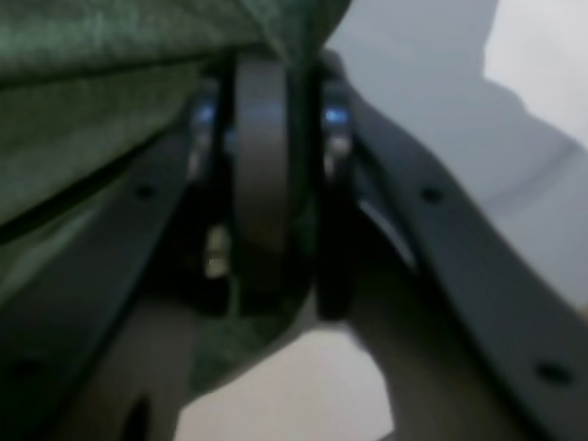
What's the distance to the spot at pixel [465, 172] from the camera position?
The camera is 17.2cm from the spot at pixel [465, 172].
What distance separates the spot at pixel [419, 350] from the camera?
Estimated at 7.8cm.
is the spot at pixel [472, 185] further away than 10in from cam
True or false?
false
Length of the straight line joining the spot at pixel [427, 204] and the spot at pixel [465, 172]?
Around 9.5cm.
